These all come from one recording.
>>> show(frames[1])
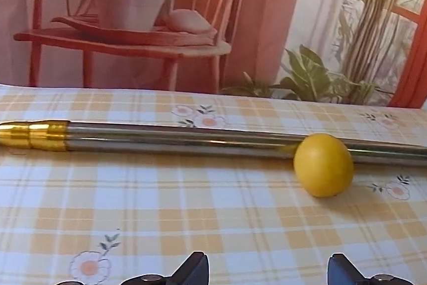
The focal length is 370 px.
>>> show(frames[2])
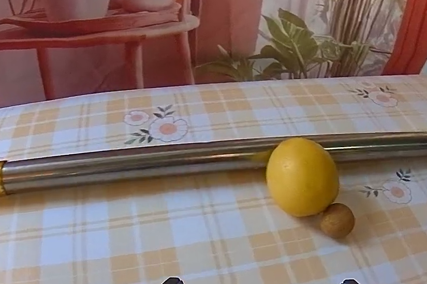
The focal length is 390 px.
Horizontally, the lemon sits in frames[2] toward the right.
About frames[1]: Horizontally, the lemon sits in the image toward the right.
